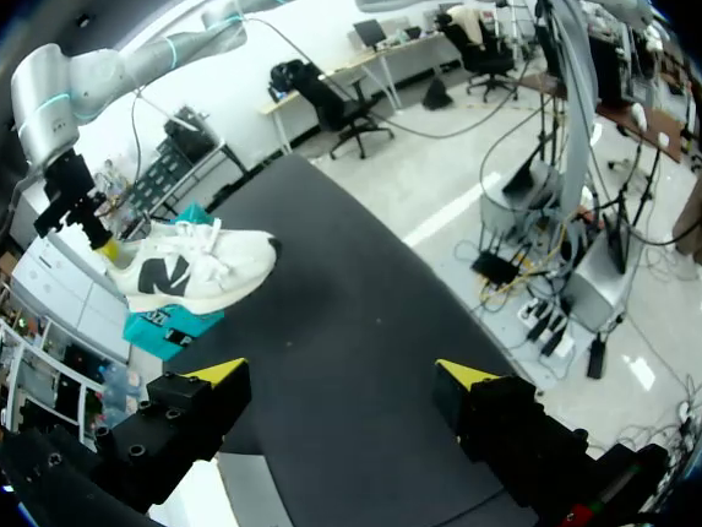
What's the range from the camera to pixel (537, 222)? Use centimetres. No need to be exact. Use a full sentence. Pixel (537, 222) appears at a camera distance of 91 centimetres.
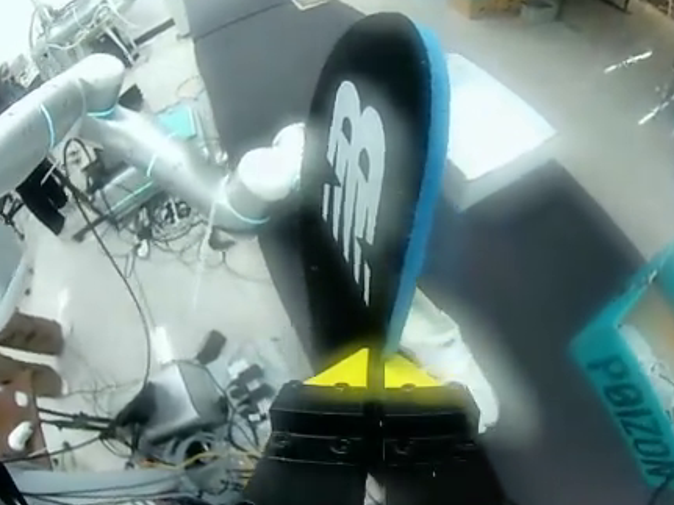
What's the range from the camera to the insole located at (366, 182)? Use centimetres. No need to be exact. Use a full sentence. The insole located at (366, 182) appears at a camera distance of 12 centimetres.
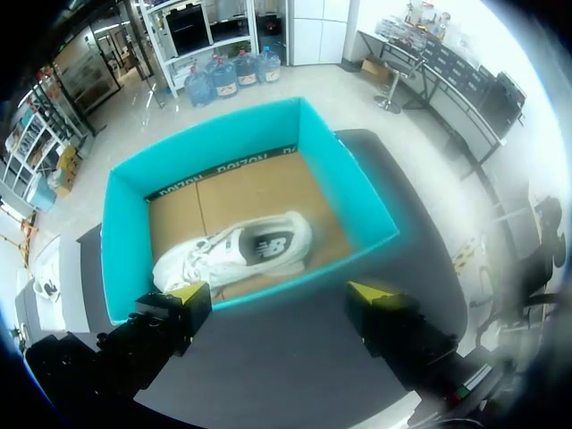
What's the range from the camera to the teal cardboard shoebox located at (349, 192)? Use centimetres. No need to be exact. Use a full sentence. The teal cardboard shoebox located at (349, 192) appears at a camera distance of 28 centimetres.
